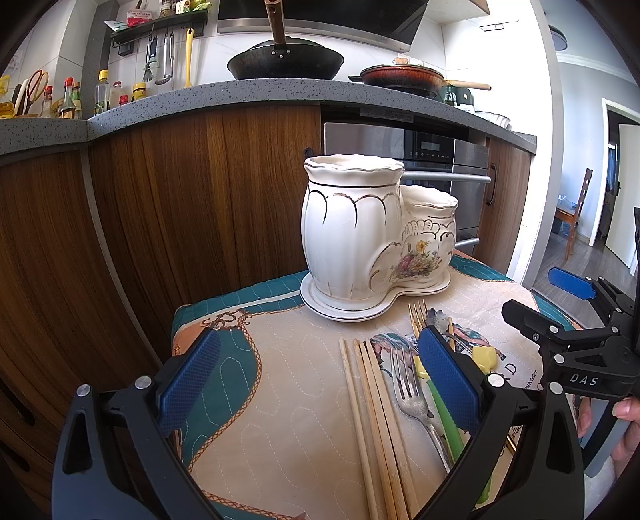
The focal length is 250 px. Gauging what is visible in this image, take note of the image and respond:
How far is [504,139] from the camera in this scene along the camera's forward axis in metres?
0.579

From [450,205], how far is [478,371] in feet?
0.604

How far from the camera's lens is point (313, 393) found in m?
0.171

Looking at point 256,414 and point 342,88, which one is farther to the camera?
point 342,88

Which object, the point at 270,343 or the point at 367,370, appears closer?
the point at 367,370

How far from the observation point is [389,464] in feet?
0.374

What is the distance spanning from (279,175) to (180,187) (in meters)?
0.188

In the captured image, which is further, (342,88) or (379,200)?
(342,88)

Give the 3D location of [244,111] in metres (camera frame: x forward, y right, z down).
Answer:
(0.363, -0.128, -0.266)

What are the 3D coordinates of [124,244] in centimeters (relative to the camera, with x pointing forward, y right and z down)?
(37.8, -38.1, -3.6)

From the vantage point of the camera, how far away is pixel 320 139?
436 millimetres

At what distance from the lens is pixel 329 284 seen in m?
0.217

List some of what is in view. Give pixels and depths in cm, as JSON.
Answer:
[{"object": "silver fork", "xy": [415, 403], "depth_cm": 15.4}, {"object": "cream ceramic two-pot utensil holder", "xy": [371, 239], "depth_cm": 18.4}]

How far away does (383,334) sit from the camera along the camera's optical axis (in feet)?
0.736

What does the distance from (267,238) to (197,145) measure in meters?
0.231

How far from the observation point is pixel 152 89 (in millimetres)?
593

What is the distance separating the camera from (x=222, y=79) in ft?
2.333

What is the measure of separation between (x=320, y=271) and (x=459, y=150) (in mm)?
625
